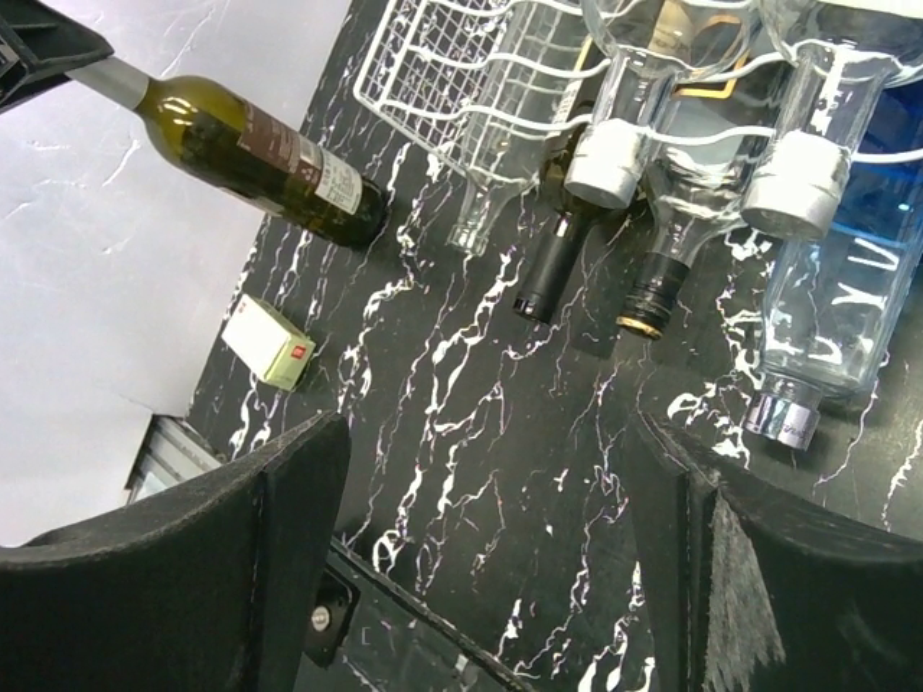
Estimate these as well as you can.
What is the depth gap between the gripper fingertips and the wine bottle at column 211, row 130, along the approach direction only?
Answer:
~353 mm
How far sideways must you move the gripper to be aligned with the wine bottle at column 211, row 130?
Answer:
left: 223 mm
